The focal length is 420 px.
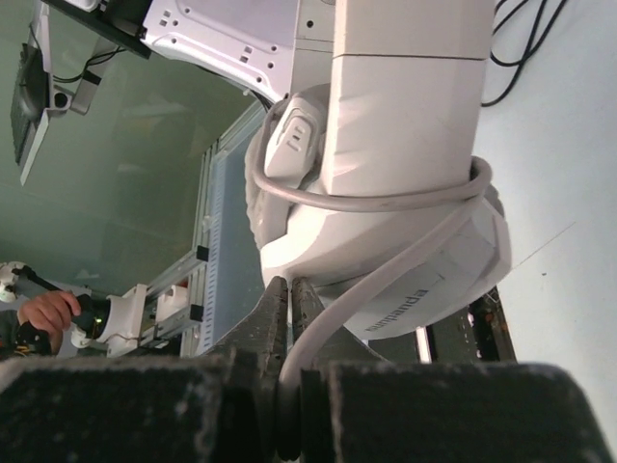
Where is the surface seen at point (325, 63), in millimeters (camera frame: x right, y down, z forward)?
(10, -102, 252)

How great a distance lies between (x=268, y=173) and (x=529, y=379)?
108 mm

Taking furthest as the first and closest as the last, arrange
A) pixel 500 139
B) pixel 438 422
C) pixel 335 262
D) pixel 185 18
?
1. pixel 185 18
2. pixel 500 139
3. pixel 335 262
4. pixel 438 422

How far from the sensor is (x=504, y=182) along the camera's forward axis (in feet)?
1.28

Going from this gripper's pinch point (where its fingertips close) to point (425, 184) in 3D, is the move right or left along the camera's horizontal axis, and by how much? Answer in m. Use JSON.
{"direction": "right", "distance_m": 0.038}

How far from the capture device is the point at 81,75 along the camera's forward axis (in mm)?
728

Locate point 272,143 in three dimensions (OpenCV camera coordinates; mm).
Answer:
(-12, -28, 131)

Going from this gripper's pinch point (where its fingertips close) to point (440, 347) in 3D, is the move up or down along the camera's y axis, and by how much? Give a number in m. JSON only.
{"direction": "down", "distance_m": 0.089}

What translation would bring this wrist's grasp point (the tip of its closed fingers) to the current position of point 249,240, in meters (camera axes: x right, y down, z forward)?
(-0.097, -0.002, 0.567)

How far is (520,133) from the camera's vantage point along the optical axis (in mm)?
391

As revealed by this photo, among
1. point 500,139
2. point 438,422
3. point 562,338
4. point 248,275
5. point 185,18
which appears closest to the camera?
point 438,422

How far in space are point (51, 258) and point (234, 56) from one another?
1.74 meters

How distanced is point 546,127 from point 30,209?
1680mm

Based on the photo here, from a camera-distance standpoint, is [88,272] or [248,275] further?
[88,272]

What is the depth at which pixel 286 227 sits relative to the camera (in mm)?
142

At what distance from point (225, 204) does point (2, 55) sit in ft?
2.55

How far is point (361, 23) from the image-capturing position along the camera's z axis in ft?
0.32

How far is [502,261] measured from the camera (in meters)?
0.14

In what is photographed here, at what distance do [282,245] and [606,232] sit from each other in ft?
0.94

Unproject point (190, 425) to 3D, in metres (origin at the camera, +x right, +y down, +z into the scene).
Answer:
(-0.009, 0.015, 0.031)

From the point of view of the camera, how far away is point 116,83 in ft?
3.75

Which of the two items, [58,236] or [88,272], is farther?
[88,272]

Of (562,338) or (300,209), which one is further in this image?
(562,338)

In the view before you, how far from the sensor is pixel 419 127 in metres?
0.11

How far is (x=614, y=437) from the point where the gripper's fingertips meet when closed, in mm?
268

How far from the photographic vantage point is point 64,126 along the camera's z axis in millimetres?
1235
